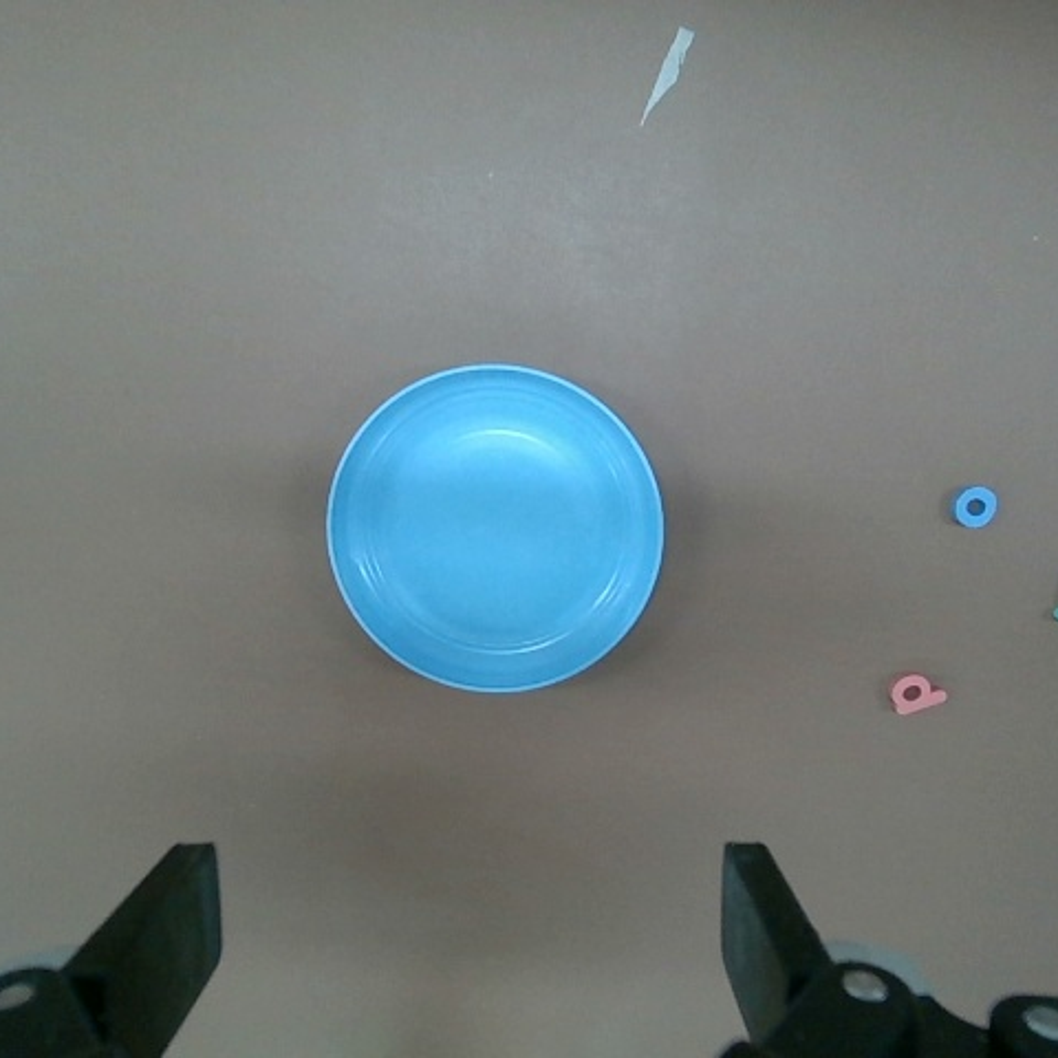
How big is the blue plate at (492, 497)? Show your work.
Real size: about 19.6 cm
Opposite edges: (378, 411), (611, 644)
Size in pixels = sqrt((611 - 378)^2 + (644 - 411)^2) = 330 px
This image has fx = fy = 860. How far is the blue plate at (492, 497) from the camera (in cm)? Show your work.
Distance from the camera = focal length * real size / size in pixels = 860 * 19.6 / 330 = 51.1 cm
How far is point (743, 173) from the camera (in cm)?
47.8
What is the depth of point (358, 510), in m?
0.51
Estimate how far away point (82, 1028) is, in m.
0.10
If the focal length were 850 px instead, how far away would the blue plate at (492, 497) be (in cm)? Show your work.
Distance from the camera = focal length * real size / size in pixels = 850 * 19.6 / 330 = 50.5 cm
